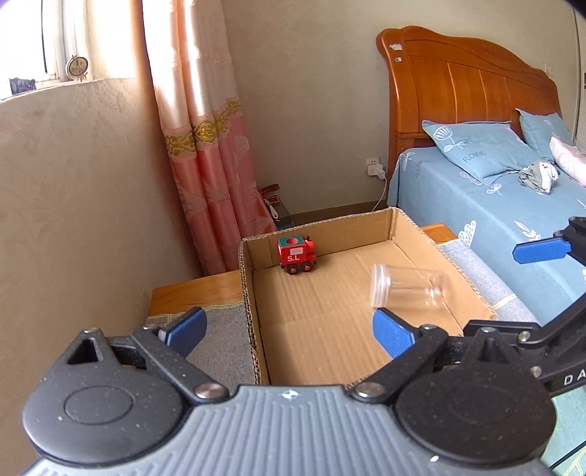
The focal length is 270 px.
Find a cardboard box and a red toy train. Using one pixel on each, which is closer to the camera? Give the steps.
Cardboard box: pixel (310, 323), depth ≈ 32.2 cm
Red toy train: pixel (297, 256), depth ≈ 38.4 cm
Compare the depths: 32.2 < 38.4
Closer to the camera: cardboard box
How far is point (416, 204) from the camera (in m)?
1.096
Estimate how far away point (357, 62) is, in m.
1.050
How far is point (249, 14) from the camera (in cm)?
84.7
